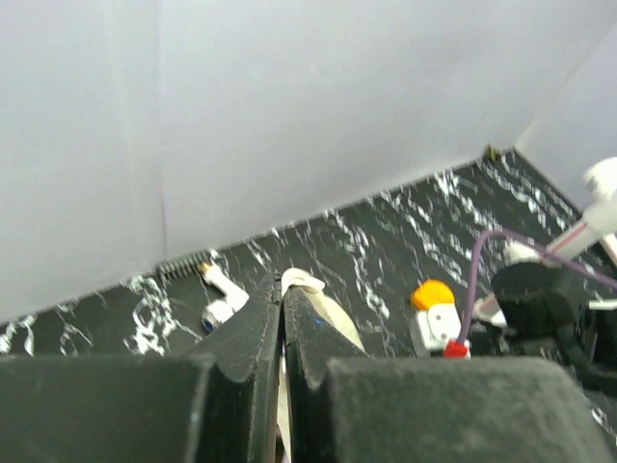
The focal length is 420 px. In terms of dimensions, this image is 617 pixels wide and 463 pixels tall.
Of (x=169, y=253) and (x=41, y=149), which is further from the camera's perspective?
(x=169, y=253)

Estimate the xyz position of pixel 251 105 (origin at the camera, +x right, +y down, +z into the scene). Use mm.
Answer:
(-61, -133, 440)

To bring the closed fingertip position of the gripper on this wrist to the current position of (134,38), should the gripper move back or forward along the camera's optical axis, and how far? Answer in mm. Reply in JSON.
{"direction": "forward", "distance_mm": 170}

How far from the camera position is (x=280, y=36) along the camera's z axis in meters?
0.392

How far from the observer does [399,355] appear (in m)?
0.594

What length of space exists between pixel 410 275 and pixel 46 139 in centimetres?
53.4

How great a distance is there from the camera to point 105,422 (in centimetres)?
3.0

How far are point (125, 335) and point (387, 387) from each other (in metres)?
0.556

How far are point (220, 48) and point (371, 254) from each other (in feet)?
1.369

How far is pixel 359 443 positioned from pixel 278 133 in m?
0.488

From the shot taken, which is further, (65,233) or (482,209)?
(482,209)

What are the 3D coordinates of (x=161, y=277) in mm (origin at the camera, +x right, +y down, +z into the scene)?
(-207, 65, 576)

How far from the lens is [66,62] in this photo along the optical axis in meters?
0.305

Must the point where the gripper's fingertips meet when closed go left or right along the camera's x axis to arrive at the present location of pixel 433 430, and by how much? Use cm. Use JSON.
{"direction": "right", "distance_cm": 1.9}

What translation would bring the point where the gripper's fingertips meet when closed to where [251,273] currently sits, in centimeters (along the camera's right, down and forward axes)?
(-7.5, 4.3, 46.4)

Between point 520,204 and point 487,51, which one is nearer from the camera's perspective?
point 487,51

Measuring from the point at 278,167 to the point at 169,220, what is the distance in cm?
15.5

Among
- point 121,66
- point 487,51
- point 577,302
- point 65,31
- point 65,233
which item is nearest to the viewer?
point 65,31

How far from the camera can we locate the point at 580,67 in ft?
2.626

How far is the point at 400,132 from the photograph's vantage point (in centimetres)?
65.2

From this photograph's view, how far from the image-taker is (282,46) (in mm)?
403

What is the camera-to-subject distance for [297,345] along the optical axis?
8.4 cm

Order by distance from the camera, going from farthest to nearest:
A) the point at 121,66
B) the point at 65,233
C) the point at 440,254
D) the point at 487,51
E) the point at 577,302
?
the point at 440,254 → the point at 487,51 → the point at 65,233 → the point at 577,302 → the point at 121,66

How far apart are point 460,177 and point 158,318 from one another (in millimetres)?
632

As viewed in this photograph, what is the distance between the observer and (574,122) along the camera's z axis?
842mm

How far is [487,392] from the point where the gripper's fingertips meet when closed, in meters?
0.119

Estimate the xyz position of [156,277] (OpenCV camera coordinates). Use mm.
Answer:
(-214, 64, 574)
